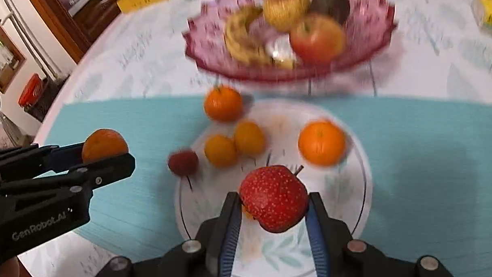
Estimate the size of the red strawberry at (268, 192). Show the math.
True size ≈ 3.2 cm
Edges: (250, 172), (297, 223)
Size in pixels = √((297 - 250)² + (223 - 172)²) = 69 px
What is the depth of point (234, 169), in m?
0.26
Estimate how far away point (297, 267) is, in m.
0.20
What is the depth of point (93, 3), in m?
1.06
